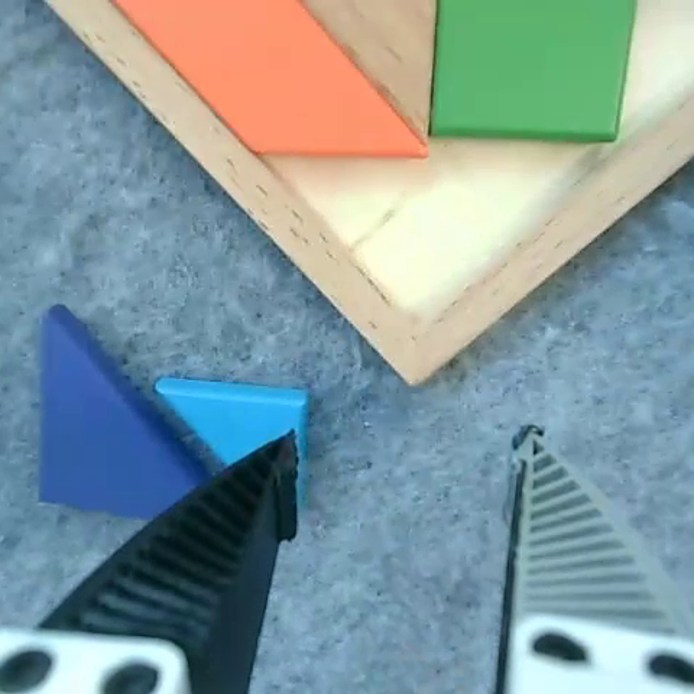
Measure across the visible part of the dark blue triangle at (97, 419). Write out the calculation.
Actual size ≈ 3.1 cm
Edges: (39, 470), (134, 388)
Apparent size = √((134 − 39)² + (470 − 388)²) = 125 px
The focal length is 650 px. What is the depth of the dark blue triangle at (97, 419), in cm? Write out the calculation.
Depth = focal length × actual size ÷ apparent size = 650 × 3.1 ÷ 125 = 16.1 cm
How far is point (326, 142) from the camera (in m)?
0.127
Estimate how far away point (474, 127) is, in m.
0.124
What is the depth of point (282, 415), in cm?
14.4
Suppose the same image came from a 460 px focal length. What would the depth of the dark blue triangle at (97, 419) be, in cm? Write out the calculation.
Depth = focal length × actual size ÷ apparent size = 460 × 3.1 ÷ 125 = 11.4 cm
